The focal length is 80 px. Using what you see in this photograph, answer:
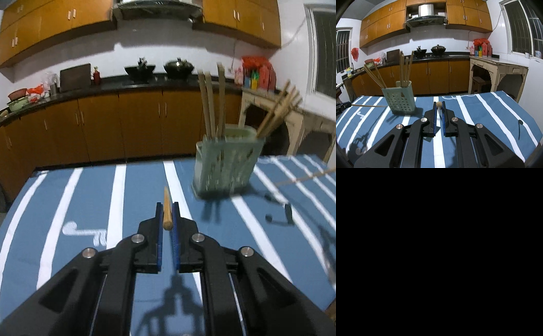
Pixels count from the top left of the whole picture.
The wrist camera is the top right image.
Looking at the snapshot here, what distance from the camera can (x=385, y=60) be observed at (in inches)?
68.57

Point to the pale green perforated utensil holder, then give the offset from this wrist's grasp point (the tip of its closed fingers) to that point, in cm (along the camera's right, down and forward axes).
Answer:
[399, 100], offset (-16.5, 3.4, 16.6)

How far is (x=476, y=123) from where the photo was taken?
0.266m

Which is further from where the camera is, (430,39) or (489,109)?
(430,39)

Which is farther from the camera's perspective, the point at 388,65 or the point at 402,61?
the point at 388,65

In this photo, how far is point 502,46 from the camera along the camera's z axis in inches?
44.55

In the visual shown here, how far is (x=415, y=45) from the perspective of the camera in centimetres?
173.0

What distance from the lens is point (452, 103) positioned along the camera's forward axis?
0.400 metres

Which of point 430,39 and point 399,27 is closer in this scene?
point 399,27

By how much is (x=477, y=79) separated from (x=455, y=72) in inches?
17.46

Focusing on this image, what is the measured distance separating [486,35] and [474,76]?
1.353 meters

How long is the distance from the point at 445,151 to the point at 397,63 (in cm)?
157.2

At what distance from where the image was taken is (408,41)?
1683 millimetres

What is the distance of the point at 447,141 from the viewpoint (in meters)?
0.206

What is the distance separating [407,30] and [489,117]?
6.696ft

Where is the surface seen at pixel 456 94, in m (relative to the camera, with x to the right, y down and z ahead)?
(0.357, 0.219, 1.660)

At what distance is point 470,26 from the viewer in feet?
4.225

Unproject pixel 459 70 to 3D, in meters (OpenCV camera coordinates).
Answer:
(0.365, -0.246, 1.449)
